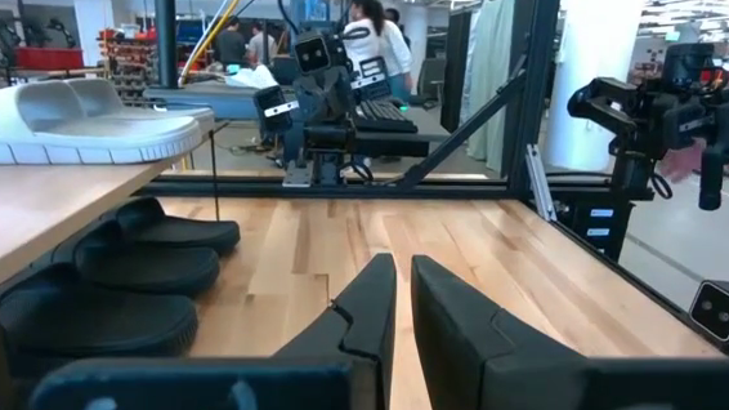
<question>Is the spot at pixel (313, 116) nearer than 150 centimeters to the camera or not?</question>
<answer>Yep</answer>
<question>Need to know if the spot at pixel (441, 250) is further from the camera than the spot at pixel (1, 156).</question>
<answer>Yep</answer>
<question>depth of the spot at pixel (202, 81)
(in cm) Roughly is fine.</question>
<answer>123 centimeters</answer>
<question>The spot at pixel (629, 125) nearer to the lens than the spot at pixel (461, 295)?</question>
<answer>Nope</answer>
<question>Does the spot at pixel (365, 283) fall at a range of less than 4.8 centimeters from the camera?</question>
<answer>Nope</answer>
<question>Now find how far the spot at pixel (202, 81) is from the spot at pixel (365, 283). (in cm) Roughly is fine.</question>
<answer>130 centimeters</answer>
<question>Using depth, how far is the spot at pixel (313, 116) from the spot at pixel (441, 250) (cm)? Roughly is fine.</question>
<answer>33 centimeters</answer>
